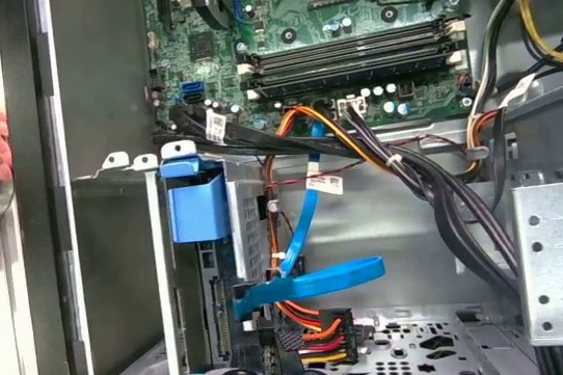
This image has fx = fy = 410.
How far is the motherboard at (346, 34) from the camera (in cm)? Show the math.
Physical size ≈ 24.2 cm
Edge pixels: (148, 34), (464, 34)
Apparent size = 464 - 148 = 316 px
Depth = focal length × physical size / apparent size = 410 × 24.2 / 316 = 31.4 cm
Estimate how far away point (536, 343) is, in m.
0.155
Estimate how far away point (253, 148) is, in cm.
26.9
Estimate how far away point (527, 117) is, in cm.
21.0
